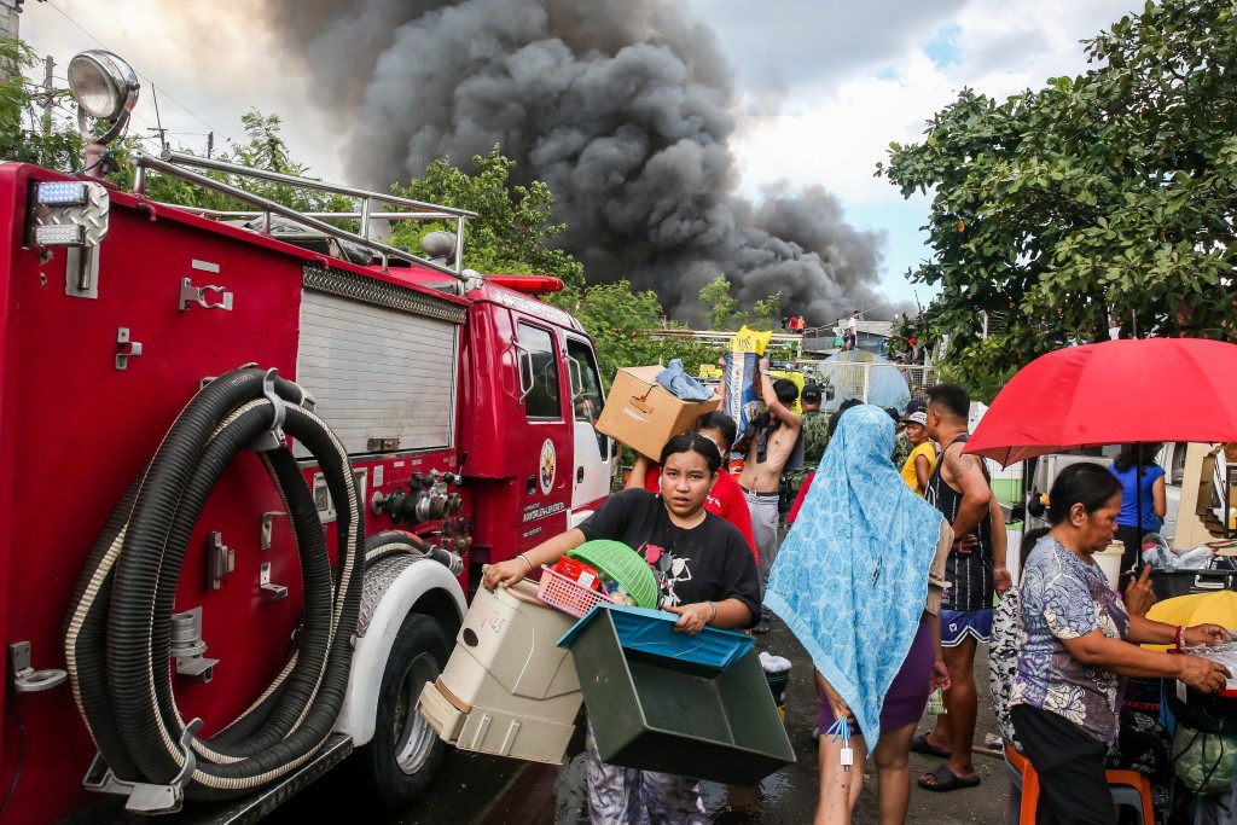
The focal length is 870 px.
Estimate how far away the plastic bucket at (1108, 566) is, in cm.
624.6
